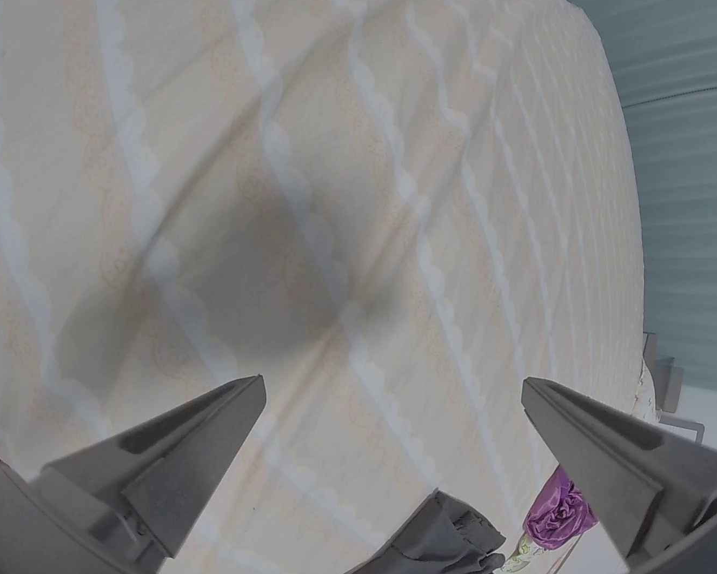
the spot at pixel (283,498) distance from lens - 16.4 cm.
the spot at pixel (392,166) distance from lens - 17.4 cm.
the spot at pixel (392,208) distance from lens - 17.7 cm.
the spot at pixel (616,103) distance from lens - 54.2 cm.
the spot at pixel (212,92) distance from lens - 11.5 cm.
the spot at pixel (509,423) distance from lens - 29.2 cm.
